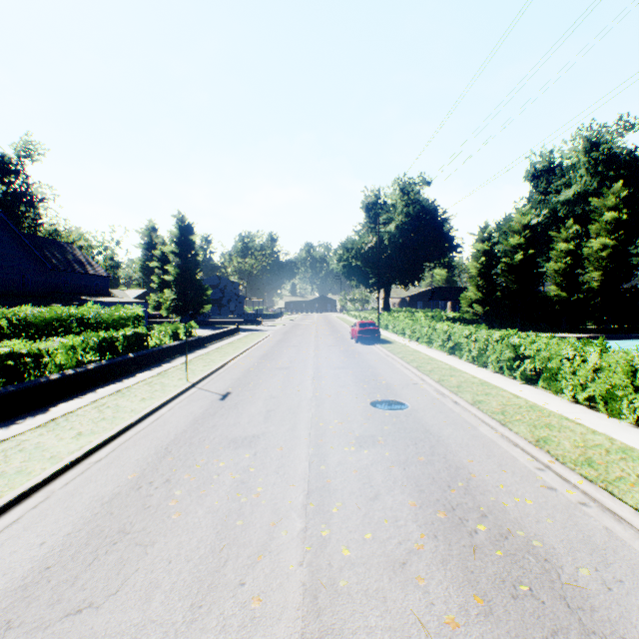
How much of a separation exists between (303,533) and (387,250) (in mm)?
49725

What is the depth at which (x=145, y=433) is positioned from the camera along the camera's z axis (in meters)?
7.43

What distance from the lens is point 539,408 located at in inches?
343

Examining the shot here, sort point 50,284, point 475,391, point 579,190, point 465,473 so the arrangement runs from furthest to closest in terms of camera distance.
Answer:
point 579,190 → point 50,284 → point 475,391 → point 465,473

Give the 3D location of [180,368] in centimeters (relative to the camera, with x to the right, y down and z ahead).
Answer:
(-628, 223, 1441)

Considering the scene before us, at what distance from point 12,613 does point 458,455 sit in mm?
6532

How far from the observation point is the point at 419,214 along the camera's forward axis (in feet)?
176

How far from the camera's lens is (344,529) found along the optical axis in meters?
4.21

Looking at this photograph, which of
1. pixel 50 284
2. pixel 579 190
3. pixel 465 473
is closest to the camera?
pixel 465 473

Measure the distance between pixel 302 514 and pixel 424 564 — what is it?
169cm

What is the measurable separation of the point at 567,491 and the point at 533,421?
3.24m

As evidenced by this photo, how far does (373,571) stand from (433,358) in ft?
46.8

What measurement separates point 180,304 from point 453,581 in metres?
47.7

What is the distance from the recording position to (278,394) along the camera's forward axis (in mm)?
10539

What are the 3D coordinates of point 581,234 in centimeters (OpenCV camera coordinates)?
(3671, -1196, 4475)

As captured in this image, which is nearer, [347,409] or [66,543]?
[66,543]

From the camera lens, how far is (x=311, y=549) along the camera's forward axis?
3871mm

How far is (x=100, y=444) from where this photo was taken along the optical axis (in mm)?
6699

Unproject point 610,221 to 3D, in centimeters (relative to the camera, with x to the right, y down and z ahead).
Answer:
(3308, -1118, 3631)

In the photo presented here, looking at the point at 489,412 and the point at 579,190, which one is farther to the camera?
the point at 579,190

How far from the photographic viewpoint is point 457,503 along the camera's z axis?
15.6 ft

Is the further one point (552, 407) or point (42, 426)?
point (552, 407)

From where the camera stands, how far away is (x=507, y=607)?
3125mm
